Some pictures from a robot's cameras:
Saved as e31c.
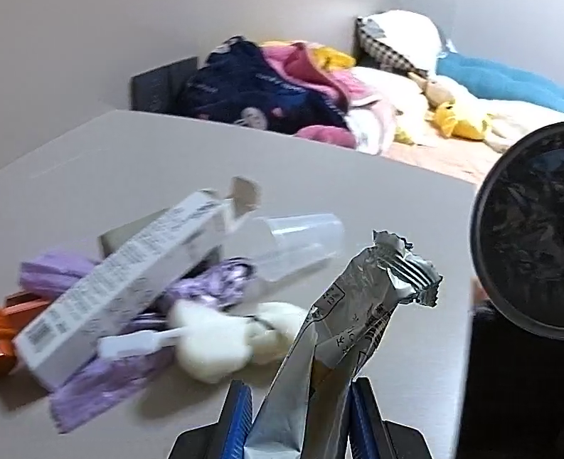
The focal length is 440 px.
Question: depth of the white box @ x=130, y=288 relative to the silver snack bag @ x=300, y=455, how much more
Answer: Approximately 0.117 m.

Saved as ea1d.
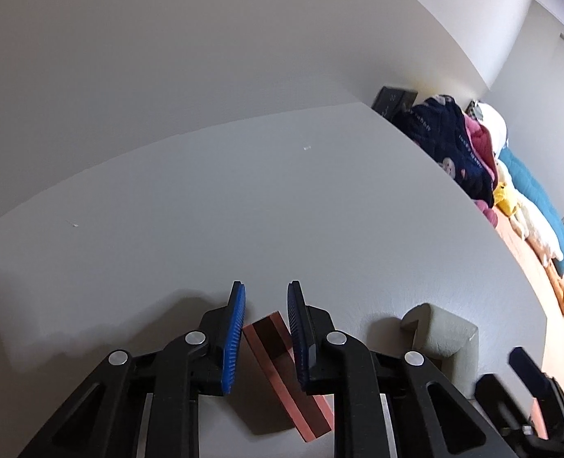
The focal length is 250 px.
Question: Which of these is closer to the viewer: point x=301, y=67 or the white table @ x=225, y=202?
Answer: Pretty sure it's the white table @ x=225, y=202.

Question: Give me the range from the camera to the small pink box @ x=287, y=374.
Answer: Its depth is about 0.097 m.

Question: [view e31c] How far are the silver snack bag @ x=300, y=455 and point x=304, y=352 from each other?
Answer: About 0.028 m apart.

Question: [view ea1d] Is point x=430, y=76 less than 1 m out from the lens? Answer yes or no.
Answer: Yes

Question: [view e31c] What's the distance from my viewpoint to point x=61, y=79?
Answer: Approximately 0.482 m.

